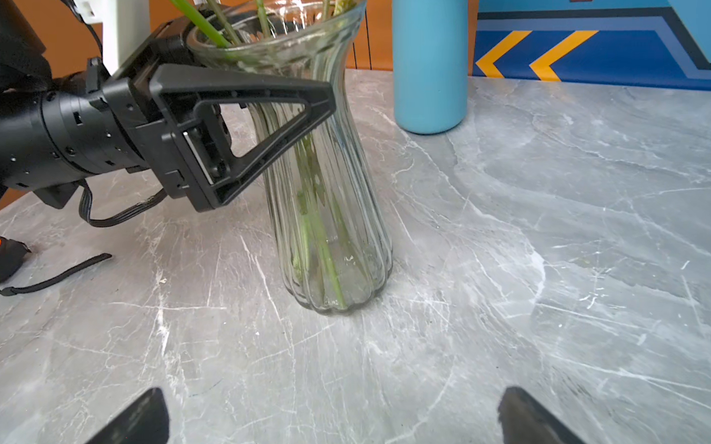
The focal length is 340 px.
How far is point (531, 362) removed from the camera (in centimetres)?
25.1

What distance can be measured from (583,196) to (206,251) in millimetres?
401

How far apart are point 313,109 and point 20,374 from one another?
1.209 ft

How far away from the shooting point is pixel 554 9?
496mm

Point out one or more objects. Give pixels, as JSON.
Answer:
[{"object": "glass vase", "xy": [331, 213]}]

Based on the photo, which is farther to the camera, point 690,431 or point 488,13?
point 488,13

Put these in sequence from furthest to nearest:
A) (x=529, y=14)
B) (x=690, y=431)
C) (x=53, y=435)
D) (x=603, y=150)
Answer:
(x=529, y=14) > (x=603, y=150) > (x=53, y=435) > (x=690, y=431)

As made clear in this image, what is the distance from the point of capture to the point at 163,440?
0.300ft

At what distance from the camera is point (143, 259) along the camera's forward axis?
0.378 m

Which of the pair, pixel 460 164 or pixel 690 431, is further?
pixel 460 164

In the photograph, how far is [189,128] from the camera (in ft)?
0.482

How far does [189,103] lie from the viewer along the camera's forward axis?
0.474 ft

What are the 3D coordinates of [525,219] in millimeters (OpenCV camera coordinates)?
(164, -3, 341)

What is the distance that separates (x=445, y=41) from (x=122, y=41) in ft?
1.094

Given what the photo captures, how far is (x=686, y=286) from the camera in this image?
275mm

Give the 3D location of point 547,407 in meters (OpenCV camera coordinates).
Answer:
(0.124, 0.113, 0.231)

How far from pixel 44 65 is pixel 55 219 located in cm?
40.2

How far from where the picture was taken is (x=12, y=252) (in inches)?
15.16
